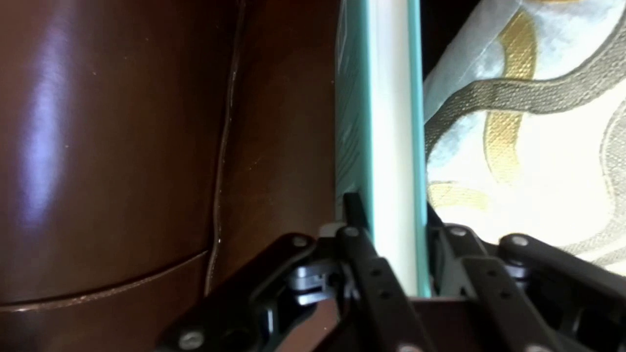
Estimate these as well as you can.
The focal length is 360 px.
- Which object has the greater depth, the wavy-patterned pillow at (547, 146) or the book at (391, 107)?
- the wavy-patterned pillow
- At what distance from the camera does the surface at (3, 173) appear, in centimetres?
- 14.4 cm
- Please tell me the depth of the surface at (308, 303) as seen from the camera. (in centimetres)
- 12.2 cm
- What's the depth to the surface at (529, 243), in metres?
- 0.118 m
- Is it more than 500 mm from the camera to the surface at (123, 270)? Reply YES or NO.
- NO
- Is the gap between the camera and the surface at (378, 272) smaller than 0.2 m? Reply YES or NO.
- YES
